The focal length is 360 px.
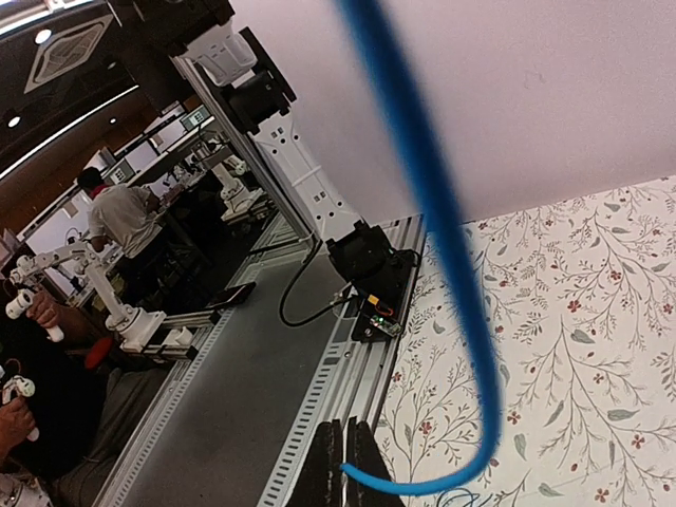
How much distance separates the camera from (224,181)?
1362 mm

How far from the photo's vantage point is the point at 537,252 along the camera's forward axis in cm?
48.8

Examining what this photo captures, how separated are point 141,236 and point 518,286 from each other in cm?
266.5

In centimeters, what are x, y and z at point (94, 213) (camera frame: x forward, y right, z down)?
(225.9, -183.4, -27.5)

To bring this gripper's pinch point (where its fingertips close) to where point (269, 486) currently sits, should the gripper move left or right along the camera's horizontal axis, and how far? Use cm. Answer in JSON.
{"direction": "left", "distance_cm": 9.5}

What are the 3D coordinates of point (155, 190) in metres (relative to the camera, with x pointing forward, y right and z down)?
(3.680, -2.079, -0.679)

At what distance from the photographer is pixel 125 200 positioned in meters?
2.40

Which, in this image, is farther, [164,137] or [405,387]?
[164,137]

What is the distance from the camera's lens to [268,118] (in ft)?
1.46

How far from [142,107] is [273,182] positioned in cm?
488.3

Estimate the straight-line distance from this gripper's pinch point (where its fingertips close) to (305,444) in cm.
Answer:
40.7

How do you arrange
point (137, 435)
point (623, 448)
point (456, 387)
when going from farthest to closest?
point (137, 435), point (456, 387), point (623, 448)

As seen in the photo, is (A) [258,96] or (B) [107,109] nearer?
(A) [258,96]

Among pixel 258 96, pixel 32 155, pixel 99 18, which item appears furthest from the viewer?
pixel 32 155

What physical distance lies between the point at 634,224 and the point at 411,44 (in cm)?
45.3

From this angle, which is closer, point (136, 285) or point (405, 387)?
point (405, 387)

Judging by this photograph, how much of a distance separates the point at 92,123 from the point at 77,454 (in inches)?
184.12

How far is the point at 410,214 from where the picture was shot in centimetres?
75.7

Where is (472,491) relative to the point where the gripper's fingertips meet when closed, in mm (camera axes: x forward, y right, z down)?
(195, 132, 190)

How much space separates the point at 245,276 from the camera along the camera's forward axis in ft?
3.15

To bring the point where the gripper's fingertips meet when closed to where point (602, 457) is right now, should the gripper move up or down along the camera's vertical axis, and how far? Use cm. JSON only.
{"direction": "down", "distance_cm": 14.4}

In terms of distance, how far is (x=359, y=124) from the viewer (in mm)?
654

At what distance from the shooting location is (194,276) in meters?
3.44

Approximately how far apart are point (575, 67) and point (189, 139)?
2.851ft

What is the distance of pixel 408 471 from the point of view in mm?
343

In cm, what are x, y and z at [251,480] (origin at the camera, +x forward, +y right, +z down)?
(42.7, -12.3, 32.3)

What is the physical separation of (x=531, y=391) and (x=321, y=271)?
0.51m
